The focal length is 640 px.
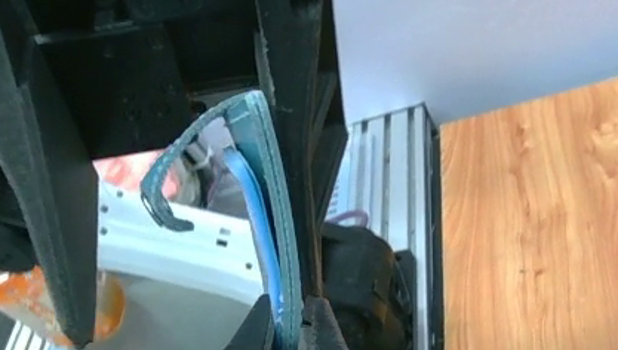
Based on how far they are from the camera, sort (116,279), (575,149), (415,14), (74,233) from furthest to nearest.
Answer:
(116,279), (415,14), (575,149), (74,233)

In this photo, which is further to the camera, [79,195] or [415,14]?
[415,14]

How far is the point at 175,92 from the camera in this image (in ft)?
0.69

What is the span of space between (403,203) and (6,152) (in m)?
0.54

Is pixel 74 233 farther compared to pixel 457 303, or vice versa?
pixel 457 303

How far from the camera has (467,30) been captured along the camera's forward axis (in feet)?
2.23

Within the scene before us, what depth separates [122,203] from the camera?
1.574ft

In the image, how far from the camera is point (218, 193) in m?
0.82

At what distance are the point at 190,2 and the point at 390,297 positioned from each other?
0.42 metres

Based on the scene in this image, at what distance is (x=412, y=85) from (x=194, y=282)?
14.90 inches

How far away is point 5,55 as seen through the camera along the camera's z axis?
0.17 meters

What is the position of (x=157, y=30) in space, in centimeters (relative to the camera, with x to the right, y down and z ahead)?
(-4.5, -4.3, 19.6)

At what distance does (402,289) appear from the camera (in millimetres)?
581

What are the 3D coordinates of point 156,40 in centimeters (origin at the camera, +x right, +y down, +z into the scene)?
(-4.6, -4.0, 19.8)

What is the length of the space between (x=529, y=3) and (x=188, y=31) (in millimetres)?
529

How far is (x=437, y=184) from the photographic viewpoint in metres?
0.69

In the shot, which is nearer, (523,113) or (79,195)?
(79,195)

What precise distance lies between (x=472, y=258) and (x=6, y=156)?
491 mm

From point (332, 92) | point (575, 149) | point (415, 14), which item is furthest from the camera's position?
point (415, 14)

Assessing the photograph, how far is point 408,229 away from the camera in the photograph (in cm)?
65.2

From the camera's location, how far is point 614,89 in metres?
0.64

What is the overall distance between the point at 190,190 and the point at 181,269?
0.35 metres

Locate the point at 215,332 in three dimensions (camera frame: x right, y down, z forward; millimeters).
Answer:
(-101, 172, 681)
